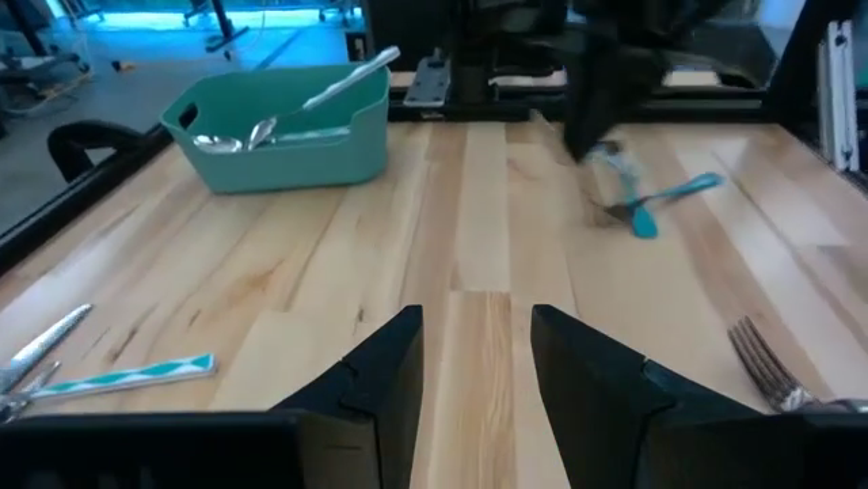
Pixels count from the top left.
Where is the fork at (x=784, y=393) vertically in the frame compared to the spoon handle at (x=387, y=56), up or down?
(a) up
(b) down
(b) down
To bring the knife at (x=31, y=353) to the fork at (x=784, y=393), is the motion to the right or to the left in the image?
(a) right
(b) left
(a) right
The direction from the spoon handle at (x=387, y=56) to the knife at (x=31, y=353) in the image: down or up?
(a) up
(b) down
(b) down
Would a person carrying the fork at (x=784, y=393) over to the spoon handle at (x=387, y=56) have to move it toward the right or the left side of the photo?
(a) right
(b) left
(b) left
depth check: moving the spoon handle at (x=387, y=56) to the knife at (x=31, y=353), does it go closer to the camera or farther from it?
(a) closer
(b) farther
(a) closer
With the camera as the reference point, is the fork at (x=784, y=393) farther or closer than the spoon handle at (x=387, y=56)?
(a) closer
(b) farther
(a) closer
